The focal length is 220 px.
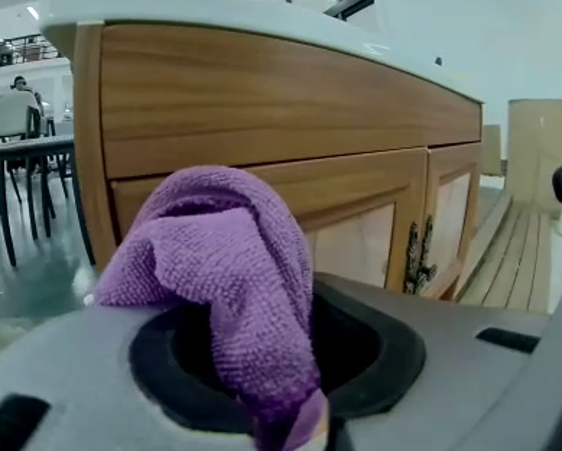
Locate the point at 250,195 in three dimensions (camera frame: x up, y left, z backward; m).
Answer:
(0.011, 0.012, -0.083)

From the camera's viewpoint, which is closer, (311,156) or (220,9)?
(220,9)

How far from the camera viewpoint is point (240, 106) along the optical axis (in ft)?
0.32

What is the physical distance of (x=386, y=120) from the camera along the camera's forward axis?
157 millimetres

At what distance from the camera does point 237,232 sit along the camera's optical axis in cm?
7.7

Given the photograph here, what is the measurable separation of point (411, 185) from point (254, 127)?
0.18 m

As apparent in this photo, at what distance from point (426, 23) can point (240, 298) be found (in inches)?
121.67

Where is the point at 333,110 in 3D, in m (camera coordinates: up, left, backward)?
(0.074, -0.035, -0.127)

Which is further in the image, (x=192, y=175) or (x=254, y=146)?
(x=254, y=146)

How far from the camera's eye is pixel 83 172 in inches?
2.84

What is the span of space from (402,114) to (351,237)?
121 millimetres

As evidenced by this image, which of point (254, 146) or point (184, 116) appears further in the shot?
point (254, 146)

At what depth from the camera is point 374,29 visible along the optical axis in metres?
2.24

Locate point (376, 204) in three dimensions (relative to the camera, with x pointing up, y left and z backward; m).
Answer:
(0.016, -0.085, -0.187)

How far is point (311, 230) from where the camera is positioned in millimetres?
160

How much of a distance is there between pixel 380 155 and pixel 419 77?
109 mm

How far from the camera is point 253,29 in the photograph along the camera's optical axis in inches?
3.31

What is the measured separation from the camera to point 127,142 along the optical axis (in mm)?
79

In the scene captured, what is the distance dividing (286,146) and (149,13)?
101 millimetres

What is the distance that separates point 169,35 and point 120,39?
0.02m

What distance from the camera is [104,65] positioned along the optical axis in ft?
0.20

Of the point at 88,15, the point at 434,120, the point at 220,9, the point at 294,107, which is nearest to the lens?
the point at 88,15

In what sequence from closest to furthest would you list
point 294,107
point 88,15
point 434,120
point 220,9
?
point 88,15 → point 220,9 → point 294,107 → point 434,120
